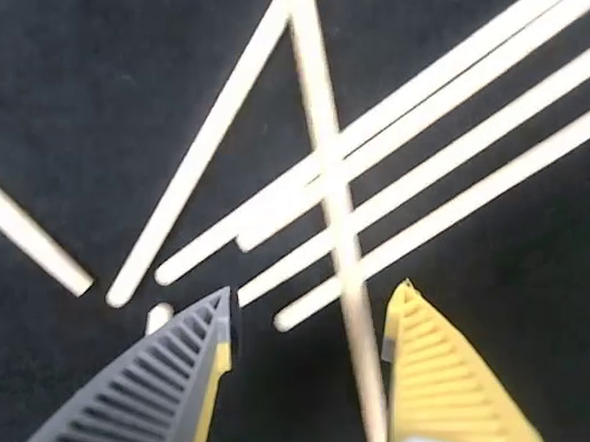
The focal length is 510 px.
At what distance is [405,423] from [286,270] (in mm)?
64

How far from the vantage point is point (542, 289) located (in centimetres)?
15.3

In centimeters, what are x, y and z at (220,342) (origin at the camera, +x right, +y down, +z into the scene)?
(-1.6, 2.7, 11.2)

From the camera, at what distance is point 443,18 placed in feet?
0.421

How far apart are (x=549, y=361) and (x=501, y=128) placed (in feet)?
0.245

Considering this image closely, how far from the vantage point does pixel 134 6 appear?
0.120 m

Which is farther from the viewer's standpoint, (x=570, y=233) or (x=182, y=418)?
(x=570, y=233)

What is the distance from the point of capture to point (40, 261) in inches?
5.20

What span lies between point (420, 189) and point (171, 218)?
0.068m

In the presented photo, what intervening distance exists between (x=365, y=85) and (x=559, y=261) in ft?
0.251

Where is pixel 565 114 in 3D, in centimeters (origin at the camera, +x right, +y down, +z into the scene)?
(7.1, -2.8, 13.9)

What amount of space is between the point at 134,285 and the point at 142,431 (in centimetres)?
6.2

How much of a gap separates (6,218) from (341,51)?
0.096m

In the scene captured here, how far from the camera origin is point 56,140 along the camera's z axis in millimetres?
127

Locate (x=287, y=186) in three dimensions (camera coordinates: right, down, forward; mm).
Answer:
(-2, -9, 136)

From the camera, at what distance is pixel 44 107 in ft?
0.408

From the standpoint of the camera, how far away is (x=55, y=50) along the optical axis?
4.76 inches

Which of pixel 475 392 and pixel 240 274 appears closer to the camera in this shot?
pixel 475 392

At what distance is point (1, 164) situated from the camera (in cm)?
12.7

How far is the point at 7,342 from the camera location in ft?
0.462
